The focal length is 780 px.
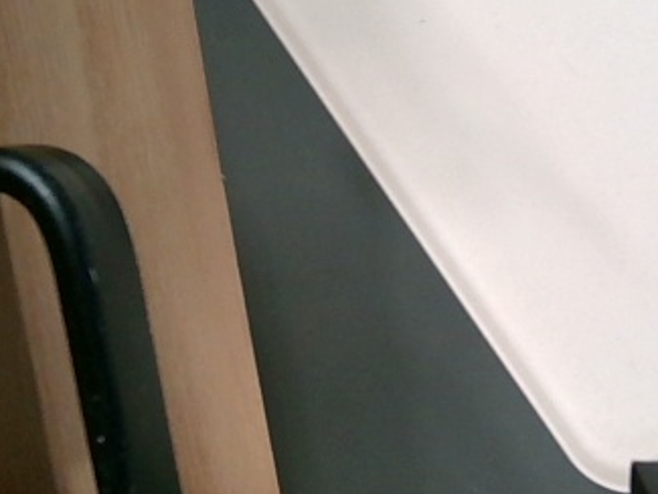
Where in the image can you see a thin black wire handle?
(106, 312)

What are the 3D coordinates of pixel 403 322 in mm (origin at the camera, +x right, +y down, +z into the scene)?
(39, 38, 398)

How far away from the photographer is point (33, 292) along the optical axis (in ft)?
0.528

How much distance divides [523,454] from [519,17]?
215 mm

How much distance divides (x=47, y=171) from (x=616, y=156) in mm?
280

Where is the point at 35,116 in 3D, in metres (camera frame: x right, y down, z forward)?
(-0.064, -0.029, 0.180)

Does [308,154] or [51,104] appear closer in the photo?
[51,104]

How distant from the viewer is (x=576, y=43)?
0.342 meters

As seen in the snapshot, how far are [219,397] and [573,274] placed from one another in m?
0.201

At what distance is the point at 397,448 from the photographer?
412 millimetres

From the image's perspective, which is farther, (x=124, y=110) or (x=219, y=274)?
(x=219, y=274)

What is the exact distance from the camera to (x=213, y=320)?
0.748 ft

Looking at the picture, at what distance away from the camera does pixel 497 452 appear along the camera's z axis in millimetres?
392

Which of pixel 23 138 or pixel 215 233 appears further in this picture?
pixel 215 233

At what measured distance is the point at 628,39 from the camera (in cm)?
33.3

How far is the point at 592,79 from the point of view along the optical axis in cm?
34.2

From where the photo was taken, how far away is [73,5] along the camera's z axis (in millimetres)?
197

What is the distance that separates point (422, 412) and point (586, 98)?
17.8 cm
